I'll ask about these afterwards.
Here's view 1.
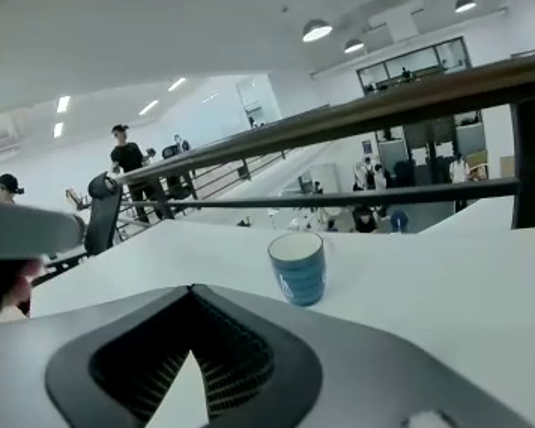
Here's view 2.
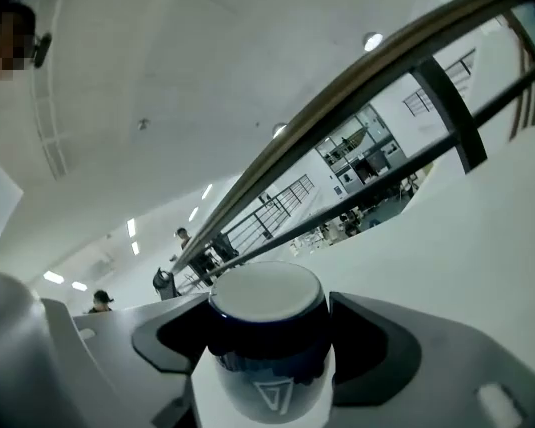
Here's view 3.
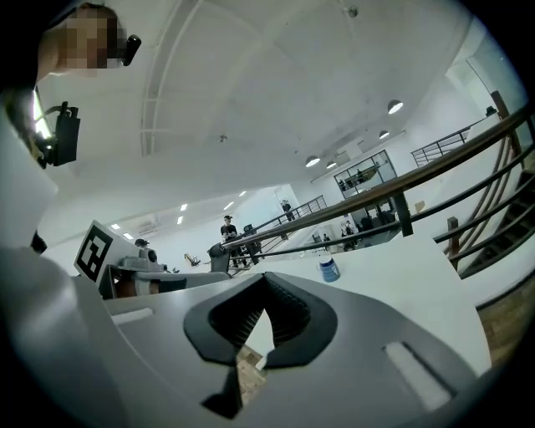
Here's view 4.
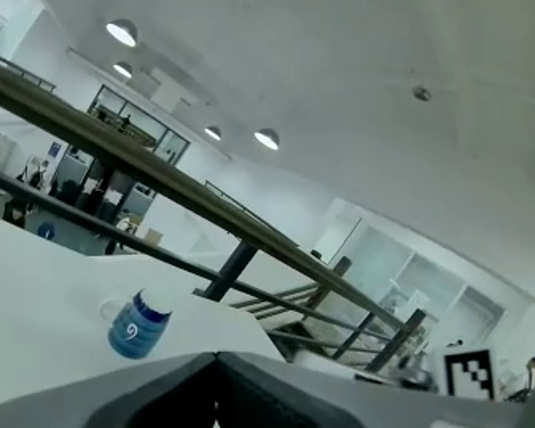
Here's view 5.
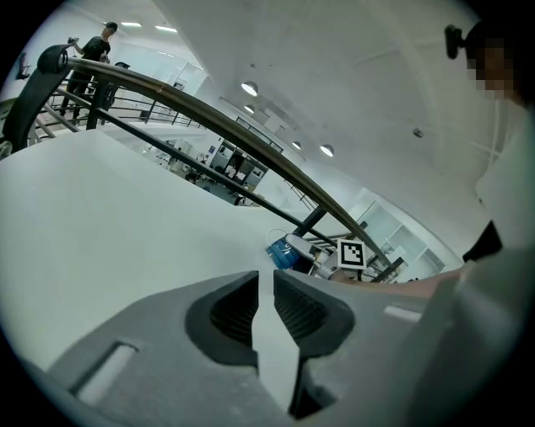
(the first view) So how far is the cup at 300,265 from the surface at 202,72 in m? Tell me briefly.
Around 3.68 metres.

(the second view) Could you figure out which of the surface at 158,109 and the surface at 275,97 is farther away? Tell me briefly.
I think the surface at 275,97.

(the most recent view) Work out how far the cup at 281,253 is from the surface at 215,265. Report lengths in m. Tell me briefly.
Somewhere around 0.15 metres.

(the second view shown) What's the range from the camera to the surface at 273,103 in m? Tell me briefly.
That's 3.80 metres.

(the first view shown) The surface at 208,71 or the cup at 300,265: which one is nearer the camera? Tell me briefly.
Closer: the cup at 300,265

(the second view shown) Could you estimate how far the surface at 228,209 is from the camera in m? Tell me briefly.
About 0.54 metres from the camera.

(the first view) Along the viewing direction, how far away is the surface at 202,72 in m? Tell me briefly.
It's 3.03 metres away.

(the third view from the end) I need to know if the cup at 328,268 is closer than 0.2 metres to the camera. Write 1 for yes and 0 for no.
0

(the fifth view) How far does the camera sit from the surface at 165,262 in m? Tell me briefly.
0.18 metres or so.

